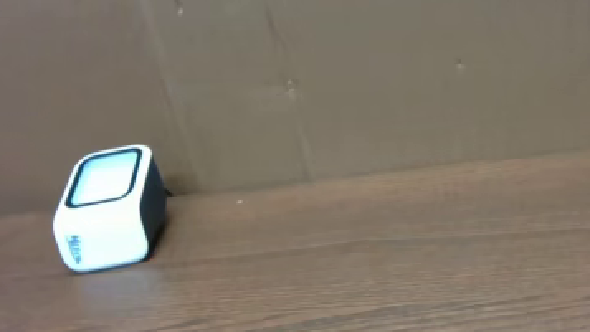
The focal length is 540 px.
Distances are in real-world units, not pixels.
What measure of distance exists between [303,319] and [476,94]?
320 millimetres

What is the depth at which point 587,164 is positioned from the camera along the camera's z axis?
21.04 inches

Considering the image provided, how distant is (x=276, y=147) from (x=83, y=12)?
26.7cm

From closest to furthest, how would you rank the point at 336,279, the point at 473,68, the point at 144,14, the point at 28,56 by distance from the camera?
the point at 336,279
the point at 473,68
the point at 144,14
the point at 28,56

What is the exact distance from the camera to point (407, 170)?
62.3 centimetres

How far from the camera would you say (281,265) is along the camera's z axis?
49.5cm

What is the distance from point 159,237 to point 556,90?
0.464m

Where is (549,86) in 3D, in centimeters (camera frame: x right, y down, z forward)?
(27.5, -8.6, 55.2)

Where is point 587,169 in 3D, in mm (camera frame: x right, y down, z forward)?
(304, 3, 523)

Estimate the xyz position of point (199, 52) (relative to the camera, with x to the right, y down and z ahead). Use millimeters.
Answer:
(-106, -129, 636)

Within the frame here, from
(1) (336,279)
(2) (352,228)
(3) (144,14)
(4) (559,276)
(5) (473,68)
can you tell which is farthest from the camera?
(3) (144,14)

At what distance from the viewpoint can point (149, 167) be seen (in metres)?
0.606

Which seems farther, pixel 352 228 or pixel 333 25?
pixel 333 25

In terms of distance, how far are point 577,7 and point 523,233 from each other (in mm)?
248

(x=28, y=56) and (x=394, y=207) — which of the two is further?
(x=28, y=56)

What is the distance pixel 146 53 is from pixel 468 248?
0.430 meters

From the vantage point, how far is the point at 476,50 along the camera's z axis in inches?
21.94

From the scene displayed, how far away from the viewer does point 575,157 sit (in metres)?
0.553

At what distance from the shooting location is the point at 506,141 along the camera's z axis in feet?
1.920

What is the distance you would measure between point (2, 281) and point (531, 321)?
0.533m

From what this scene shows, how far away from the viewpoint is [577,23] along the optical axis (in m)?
0.522

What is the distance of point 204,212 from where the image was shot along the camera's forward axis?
651 millimetres

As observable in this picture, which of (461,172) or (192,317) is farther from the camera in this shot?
(461,172)
